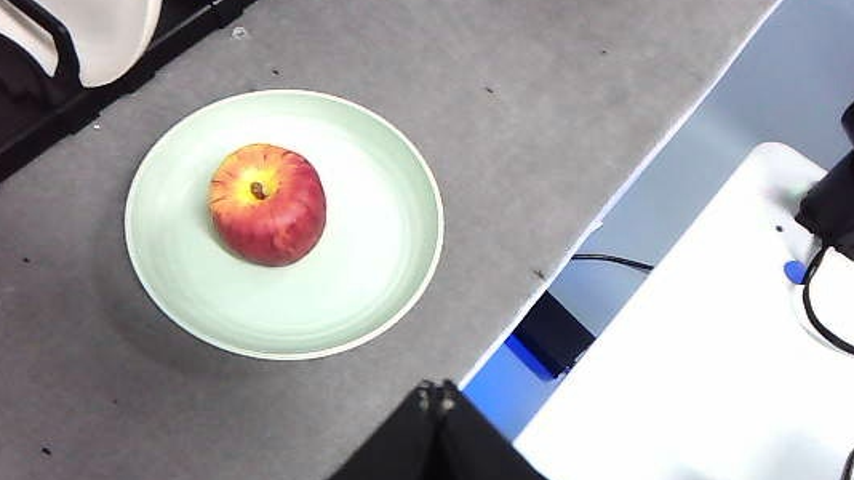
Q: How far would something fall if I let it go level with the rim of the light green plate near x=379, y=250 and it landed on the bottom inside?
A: Approximately 1.8 centimetres
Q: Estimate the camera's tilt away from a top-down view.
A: Approximately 29°
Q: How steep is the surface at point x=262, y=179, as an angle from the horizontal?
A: Approximately 9°
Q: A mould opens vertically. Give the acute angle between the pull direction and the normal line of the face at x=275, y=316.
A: Approximately 1°
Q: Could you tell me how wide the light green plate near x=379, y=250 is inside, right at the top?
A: Approximately 18.2 centimetres
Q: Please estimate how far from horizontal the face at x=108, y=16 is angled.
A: Approximately 57°
